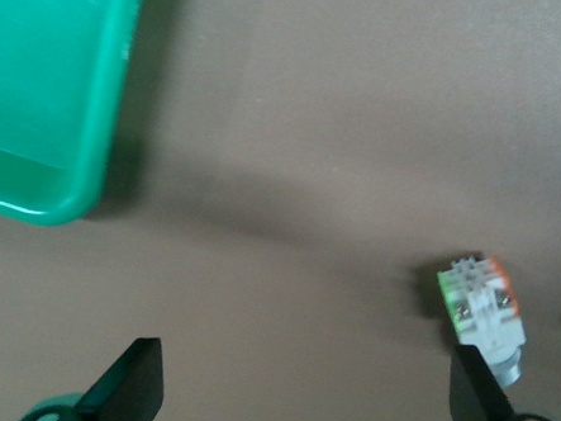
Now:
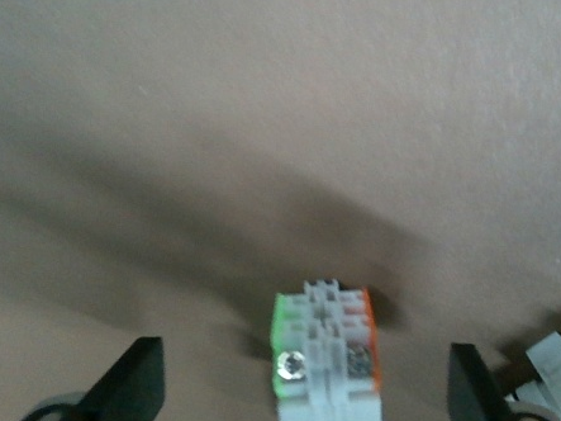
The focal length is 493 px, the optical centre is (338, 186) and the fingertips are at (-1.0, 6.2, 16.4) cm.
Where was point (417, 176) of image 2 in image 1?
[508, 180]
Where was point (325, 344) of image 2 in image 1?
[479, 292]
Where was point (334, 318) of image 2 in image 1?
[479, 277]
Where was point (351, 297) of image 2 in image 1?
[484, 264]
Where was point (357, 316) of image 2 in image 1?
[493, 273]
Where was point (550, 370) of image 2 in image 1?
out of view
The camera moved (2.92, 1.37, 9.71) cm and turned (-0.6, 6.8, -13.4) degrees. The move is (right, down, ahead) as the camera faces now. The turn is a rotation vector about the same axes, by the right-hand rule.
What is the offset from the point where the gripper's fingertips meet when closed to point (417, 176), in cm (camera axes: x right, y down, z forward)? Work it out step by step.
In image 1: (508, 180)
Lens distortion: small
With the camera's turn undone = (508, 180) rotated by (0.6, -6.8, 13.4) degrees = (443, 207)
Disparity in y = 207 − 176 = 31 px
Pixels from centre = 207 − 186 = 21 px
Depth = (focal length × move down − pixels from centre × move ahead) / disparity = (493 × 1.37 − 21 × 9.71) / 31 = (675.41 − 203.91) / 31 = 471.5 / 31 = 15.2 cm
Right of the camera = (x − centre x) × depth / focal length = (417 − 338) × 15.2 / 493 = 2.4 cm
Down from the camera = (y − centre y) × depth / focal length = (176 − 186) × 15.2 / 493 = -0.3 cm
From the fingertips = (right, down, depth) − fingertips = (2.4, -0.3, 15.2) − (-1.0, 6.2, 16.4) = (3.4, -6.5, -1.2) cm
Is that point where the fingertips would close? no
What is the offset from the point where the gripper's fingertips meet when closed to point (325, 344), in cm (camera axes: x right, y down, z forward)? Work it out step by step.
In image 1: (479, 292)
Lens distortion: small
With the camera's turn undone = (479, 292) rotated by (0.6, -6.8, 13.4) degrees = (391, 307)
Disparity in x = 391 − 325 = 66 px
Pixels from centre = 391 − 338 = 53 px
Depth = (focal length × move right − pixels from centre × move ahead) / disparity = (493 × 2.92 − 53 × 9.71) / 66 = (1439.56 − 514.63) / 66 = 924.93 / 66 = 14.0 cm
Right of the camera = (x − centre x) × depth / focal length = (325 − 338) × 14.0 / 493 = -0.4 cm
Down from the camera = (y − centre y) × depth / focal length = (344 − 186) × 14.0 / 493 = 4.5 cm
From the fingertips = (right, down, depth) − fingertips = (-0.4, 4.5, 14.0) − (-1.0, 6.2, 16.4) = (0.6, -1.7, -2.4) cm
Is that point where the fingertips would close? no
